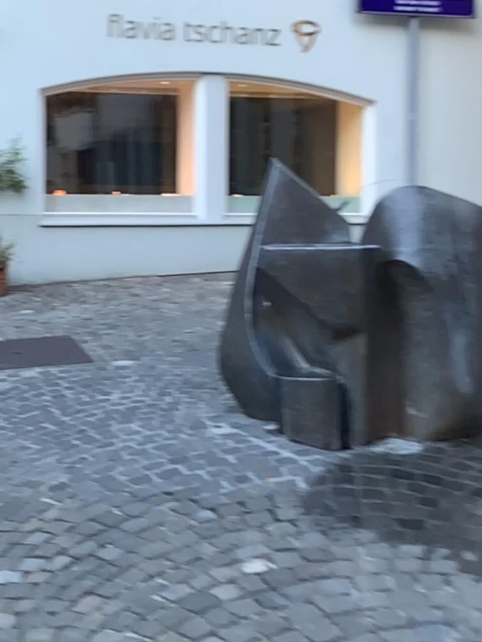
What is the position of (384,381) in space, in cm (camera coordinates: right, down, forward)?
(60, 25, 435)

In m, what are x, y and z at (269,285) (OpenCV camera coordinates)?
(0.12, -0.16, 4.49)

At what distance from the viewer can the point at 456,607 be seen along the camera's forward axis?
3.00 metres

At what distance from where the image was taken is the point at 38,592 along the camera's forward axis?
10.3 feet

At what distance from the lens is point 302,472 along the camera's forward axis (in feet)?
13.2

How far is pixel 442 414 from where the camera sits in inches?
172

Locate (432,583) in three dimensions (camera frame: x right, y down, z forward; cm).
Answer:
(56, 76, 314)

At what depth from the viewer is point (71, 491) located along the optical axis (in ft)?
12.9

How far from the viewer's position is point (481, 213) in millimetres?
4431

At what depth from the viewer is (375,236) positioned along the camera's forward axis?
14.2 feet

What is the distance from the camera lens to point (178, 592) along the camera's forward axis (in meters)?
3.09

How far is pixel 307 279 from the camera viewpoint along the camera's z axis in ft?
14.1
